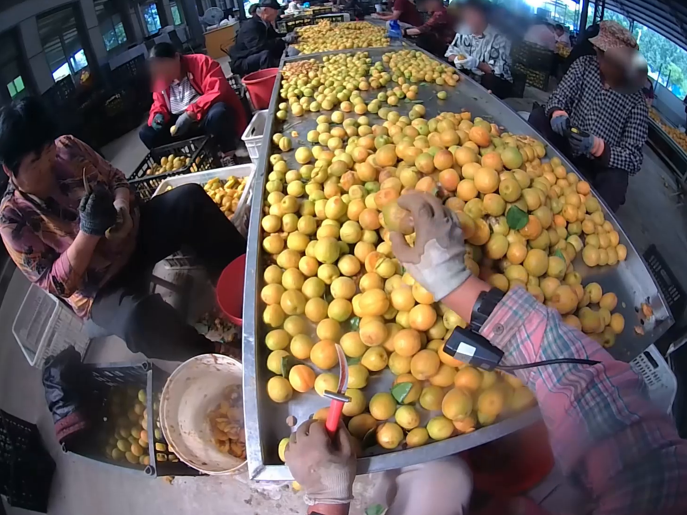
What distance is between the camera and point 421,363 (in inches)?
16.21

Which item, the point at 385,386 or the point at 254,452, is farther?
the point at 385,386

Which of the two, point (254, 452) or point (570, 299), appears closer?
point (254, 452)

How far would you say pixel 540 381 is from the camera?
246mm

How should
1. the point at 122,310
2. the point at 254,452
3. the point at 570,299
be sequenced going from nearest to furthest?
the point at 254,452
the point at 570,299
the point at 122,310

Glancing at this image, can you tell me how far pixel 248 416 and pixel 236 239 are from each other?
0.704 metres

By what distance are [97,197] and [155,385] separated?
0.512 metres

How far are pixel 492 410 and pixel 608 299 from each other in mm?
424

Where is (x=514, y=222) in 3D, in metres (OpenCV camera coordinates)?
(0.333, -0.068, 0.487)

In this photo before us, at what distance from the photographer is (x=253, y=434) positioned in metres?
0.372

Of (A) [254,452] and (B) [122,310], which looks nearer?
(A) [254,452]

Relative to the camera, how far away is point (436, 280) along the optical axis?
338 mm

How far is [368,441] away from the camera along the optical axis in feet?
1.331

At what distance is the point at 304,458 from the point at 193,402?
0.505m

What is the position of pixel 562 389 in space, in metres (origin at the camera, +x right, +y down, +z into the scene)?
(0.233, 0.142, 0.216)

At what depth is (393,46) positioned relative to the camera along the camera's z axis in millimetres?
1775

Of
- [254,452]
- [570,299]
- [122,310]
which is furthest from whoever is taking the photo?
[122,310]

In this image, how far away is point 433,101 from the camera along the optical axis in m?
1.135

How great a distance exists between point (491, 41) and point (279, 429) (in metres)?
2.116

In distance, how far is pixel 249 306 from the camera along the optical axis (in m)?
0.516

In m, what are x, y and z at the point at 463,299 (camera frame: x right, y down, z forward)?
(0.145, 0.052, 0.328)

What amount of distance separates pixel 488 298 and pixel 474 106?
48.94 inches

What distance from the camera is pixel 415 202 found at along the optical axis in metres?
0.340
